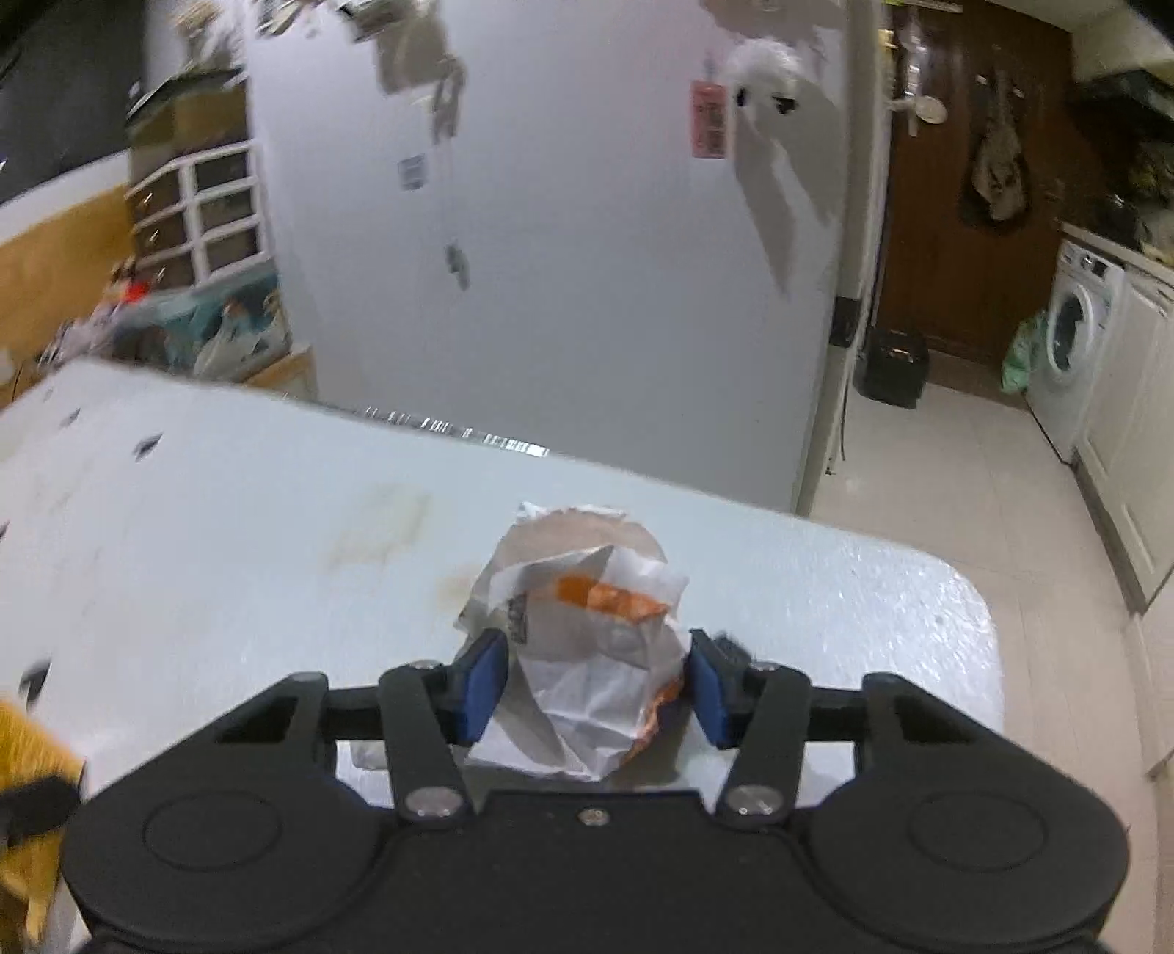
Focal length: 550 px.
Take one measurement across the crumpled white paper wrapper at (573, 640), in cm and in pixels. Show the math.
True size ~ 6.5 cm
Edges: (573, 508), (573, 776)
Size in the image = 776 - 508 = 268 px
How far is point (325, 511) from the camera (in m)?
0.240
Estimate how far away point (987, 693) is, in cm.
14.6
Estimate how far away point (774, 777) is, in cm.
6.2
